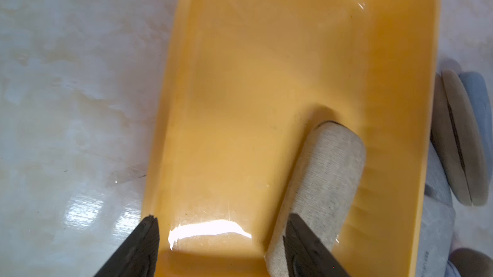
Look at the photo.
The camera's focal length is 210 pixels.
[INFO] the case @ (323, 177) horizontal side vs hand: Right.
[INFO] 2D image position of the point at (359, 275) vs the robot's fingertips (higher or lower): Lower.
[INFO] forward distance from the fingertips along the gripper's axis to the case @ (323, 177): 0.091 metres.
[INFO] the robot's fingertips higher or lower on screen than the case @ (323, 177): Lower.
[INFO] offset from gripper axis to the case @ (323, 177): Right: 0.101 metres and down: 0.057 metres.
